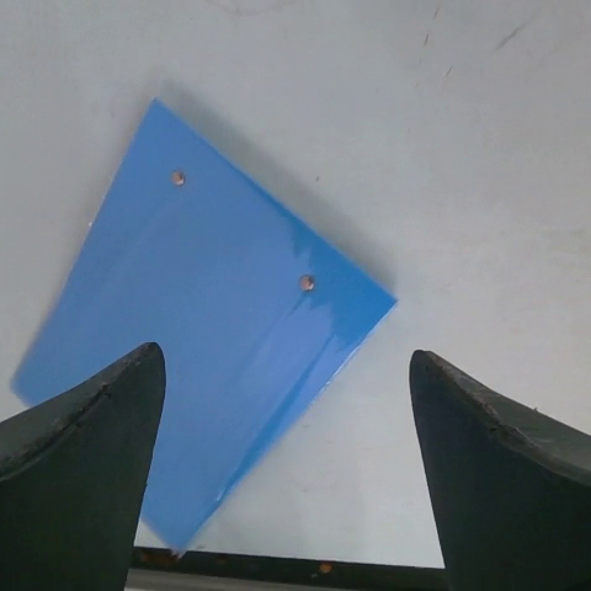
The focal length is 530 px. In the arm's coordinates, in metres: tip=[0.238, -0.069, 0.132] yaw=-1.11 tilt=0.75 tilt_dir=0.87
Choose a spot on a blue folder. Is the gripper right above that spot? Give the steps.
Blue folder: at (205, 276)
Spot straight below the gripper: (373, 285)
Offset right in the image ≈ -0.093 m
Offset up in the image ≈ -0.001 m
Image right, in the arm's axes = (cos(yaw), sin(yaw)) = (cos(-1.11), sin(-1.11)) = (0.445, -0.896)
Image up, in the arm's axes = (-sin(yaw), cos(yaw)) = (0.896, 0.445)
Move = offset right * image right + offset up * image up = -0.093 * (0.445, -0.896) + (-0.001) * (0.896, 0.445) = (-0.042, 0.083) m
New position = tip + move = (0.238, -0.069) + (-0.042, 0.083) = (0.196, 0.014) m
Length of the move = sqrt((-0.042)^2 + 0.083^2) = 0.093 m
Lined up (within 0.02 m)? 0.093 >= 0.02, so no
